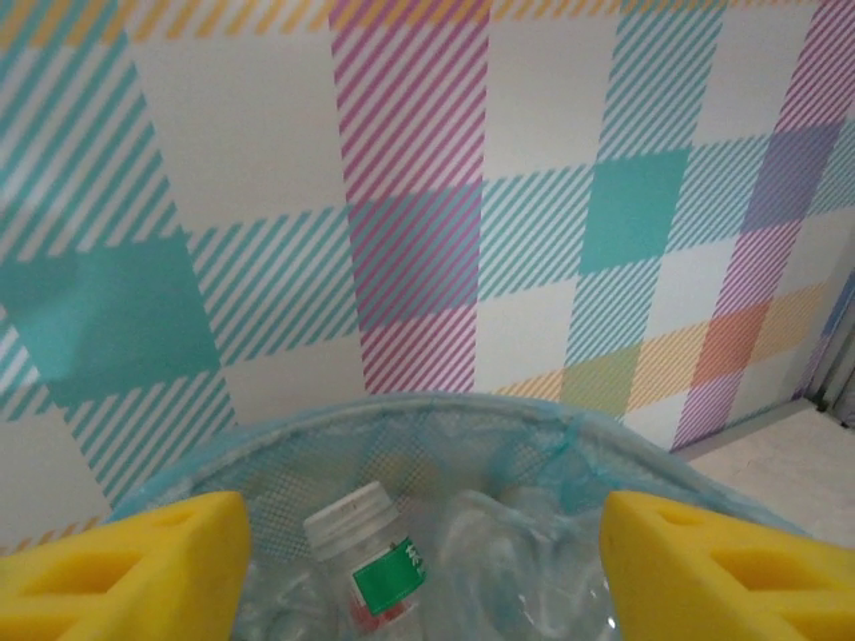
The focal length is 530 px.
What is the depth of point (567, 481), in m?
0.22
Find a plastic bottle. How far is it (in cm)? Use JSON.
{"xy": [366, 553], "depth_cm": 22.0}
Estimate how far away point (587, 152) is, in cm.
34.6
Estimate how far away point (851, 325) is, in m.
0.61
